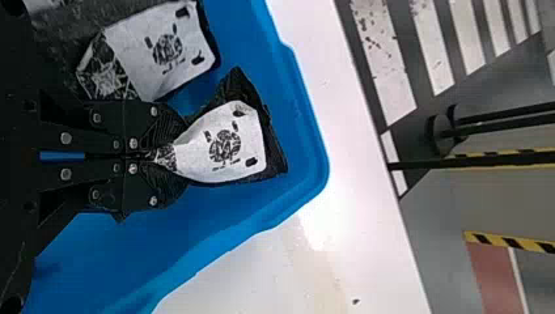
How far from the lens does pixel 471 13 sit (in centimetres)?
281.0

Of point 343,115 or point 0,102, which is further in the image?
point 343,115

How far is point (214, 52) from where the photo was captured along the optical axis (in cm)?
22.8

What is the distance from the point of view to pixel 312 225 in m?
0.321

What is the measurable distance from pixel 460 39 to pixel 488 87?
2.382 ft

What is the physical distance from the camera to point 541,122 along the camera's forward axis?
65.32 inches

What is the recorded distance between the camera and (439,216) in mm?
2037

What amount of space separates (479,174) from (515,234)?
478mm

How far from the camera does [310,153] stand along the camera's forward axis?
0.232 m

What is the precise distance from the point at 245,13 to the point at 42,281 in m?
0.226

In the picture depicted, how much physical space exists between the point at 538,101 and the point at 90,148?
5.604 metres

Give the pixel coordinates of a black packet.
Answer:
[221,148]

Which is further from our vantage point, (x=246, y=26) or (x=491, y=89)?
(x=491, y=89)

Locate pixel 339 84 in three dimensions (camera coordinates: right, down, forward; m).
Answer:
(0.080, -0.093, 0.366)

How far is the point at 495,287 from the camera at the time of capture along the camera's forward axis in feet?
8.409

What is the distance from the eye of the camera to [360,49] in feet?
5.444

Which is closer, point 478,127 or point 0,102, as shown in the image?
point 0,102

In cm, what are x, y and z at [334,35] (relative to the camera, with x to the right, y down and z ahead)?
(7.4, -15.7, 36.8)
